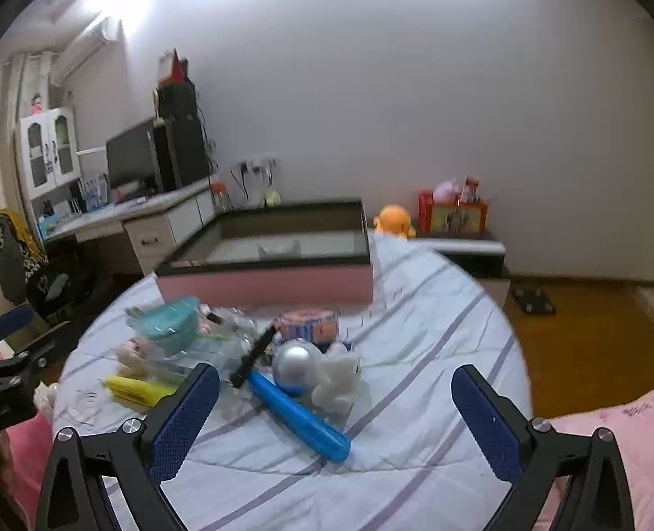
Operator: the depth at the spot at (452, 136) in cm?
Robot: Close to 121.5 centimeters.
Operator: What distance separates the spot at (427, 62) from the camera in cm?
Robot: Somewhere near 105.2 centimeters.
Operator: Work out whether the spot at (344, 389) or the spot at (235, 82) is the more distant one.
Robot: My answer is the spot at (235, 82).
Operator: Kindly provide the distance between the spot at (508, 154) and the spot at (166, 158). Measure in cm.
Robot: Roughly 175.1 centimeters.
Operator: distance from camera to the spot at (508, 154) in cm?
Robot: It's roughly 118.6 centimeters from the lens.
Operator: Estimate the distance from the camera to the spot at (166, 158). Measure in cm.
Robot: Looks like 111.9 centimeters.
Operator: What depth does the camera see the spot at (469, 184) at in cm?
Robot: Somewhere near 128.1 centimeters.
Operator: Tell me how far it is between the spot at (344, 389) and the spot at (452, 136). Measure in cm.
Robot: About 142.7 centimeters.
